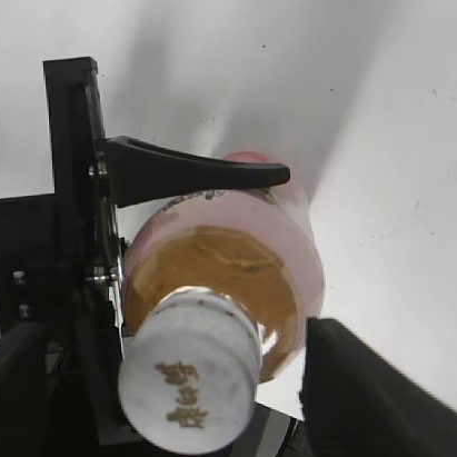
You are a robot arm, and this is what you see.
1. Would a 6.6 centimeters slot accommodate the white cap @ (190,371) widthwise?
Yes
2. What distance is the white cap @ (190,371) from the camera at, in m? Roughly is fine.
Around 0.11 meters.
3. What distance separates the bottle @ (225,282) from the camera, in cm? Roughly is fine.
Close to 14 centimeters.
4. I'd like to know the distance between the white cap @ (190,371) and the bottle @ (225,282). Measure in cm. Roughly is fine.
approx 3 centimeters
